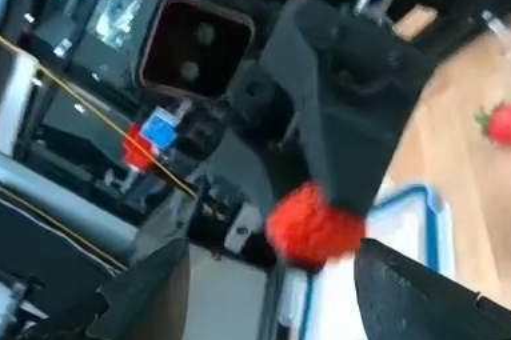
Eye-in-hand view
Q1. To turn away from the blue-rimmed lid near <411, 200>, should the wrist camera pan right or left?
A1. left

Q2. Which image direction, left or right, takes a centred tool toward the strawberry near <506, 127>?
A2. right

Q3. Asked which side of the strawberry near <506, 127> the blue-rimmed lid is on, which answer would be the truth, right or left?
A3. left

